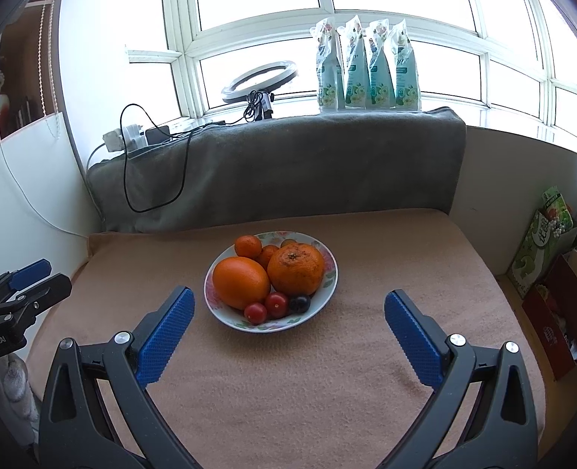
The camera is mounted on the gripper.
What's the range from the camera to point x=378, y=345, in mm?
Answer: About 220 millimetres.
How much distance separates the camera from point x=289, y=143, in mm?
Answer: It's roughly 339 millimetres from the lens.
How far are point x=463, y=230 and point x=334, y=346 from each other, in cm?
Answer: About 41.5 centimetres.
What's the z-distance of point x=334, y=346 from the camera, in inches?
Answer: Estimated at 9.1 inches.
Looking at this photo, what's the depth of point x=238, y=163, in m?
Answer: The depth is 0.355 metres.
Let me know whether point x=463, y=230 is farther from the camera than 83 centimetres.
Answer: no
